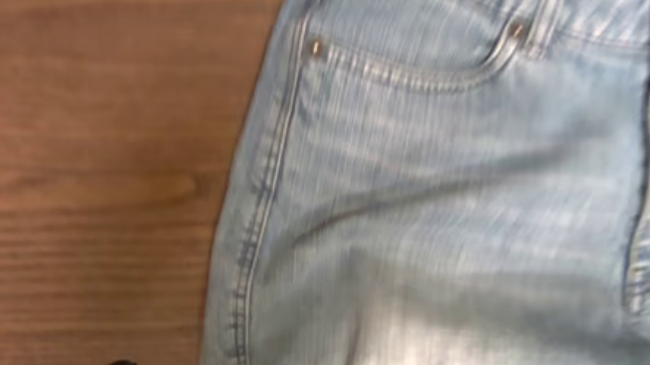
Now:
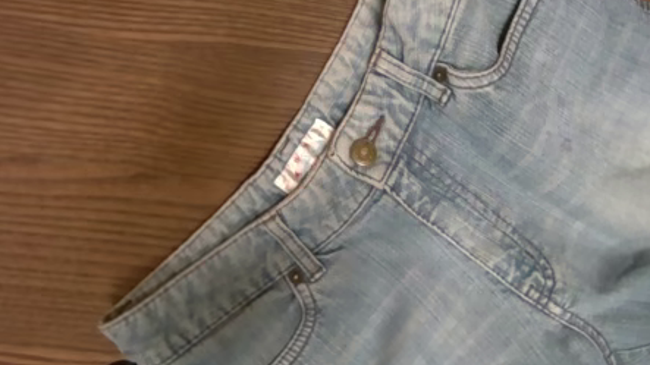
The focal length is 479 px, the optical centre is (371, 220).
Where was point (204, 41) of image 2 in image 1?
[74, 3]
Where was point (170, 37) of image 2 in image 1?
[30, 3]
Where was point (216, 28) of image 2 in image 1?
out of view
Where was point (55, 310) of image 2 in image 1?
out of view
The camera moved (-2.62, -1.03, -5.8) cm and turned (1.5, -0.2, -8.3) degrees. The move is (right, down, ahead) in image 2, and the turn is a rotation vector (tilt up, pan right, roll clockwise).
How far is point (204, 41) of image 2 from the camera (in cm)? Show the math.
Same point in image 1: (74, 3)
Lens distortion: small
Without the rotation = (74, 3) rotated by (-1.5, 0.2, 8.3) degrees = (113, -21)
Parallax in x = 113 − 204 = -91 px
Pixels from centre = 113 − 371 = -258 px
Depth = (focal length × move right − pixels from centre × move ahead) / parallax = (479 × (-2.62) − (-258) × (-5.8)) / (-91) = (-1254.98 − 1496.4) / (-91) = -2751.38 / (-91) = 30.2 cm
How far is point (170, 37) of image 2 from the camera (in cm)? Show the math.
Same point in image 1: (30, 3)
Lens distortion: small
Without the rotation = (30, 3) rotated by (-1.5, 0.2, 8.3) degrees = (70, -27)
Parallax in x = 70 − 170 = -100 px
Pixels from centre = 70 − 371 = -301 px
Depth = (focal length × move right − pixels from centre × move ahead) / parallax = (479 × (-2.62) − (-301) × (-5.8)) / (-100) = (-1254.98 − 1745.8) / (-100) = -3000.78 / (-100) = 30.0 cm
